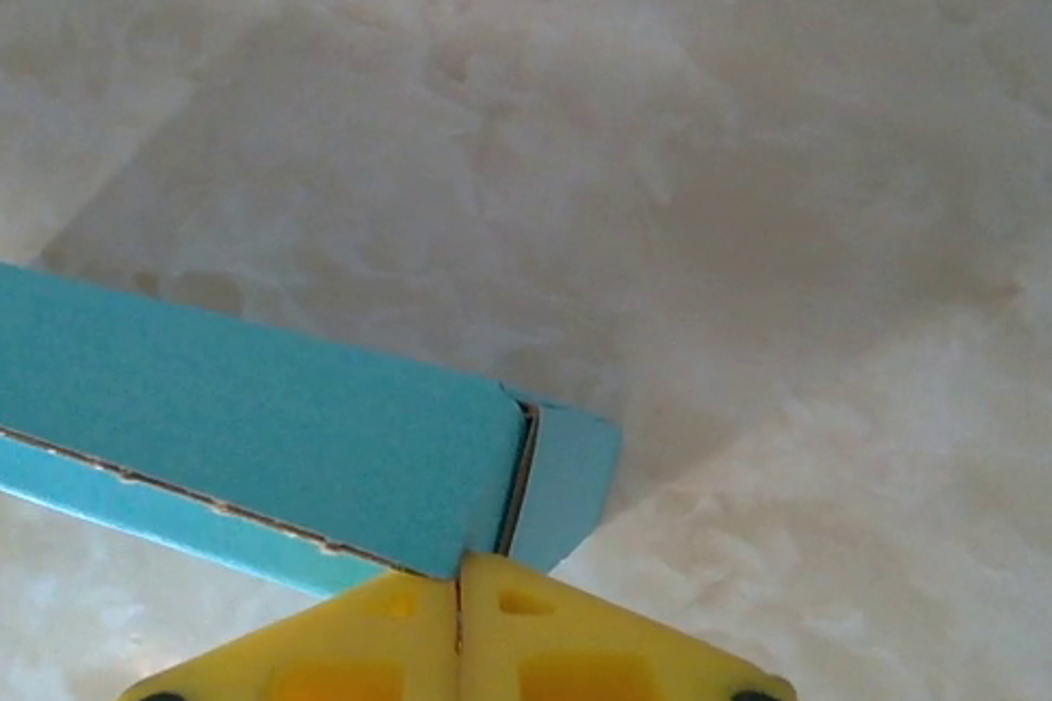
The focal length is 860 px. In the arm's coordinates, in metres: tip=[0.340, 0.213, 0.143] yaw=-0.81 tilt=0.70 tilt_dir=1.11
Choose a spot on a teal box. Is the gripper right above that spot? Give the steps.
Teal box: at (312, 464)
Spot straight below the gripper: (592, 522)
Offset right in the picture: about -0.015 m
Offset up in the picture: about 0.015 m
Picture right, in the arm's axes = (cos(yaw), sin(yaw)) = (cos(-0.81), sin(-0.81)) = (0.689, -0.724)
Picture up, in the arm's axes = (-sin(yaw), cos(yaw)) = (0.724, 0.689)
Move = offset right * picture right + offset up * picture up = -0.015 * (0.689, -0.724) + 0.015 * (0.724, 0.689) = (0.001, 0.021) m
Goal = tip + move = (0.340, 0.213) + (0.001, 0.021) = (0.341, 0.234) m
Length of the move = sqrt(0.001^2 + 0.021^2) = 0.021 m
Lined up (within 0.02 m)? 0.021 >= 0.02, so no
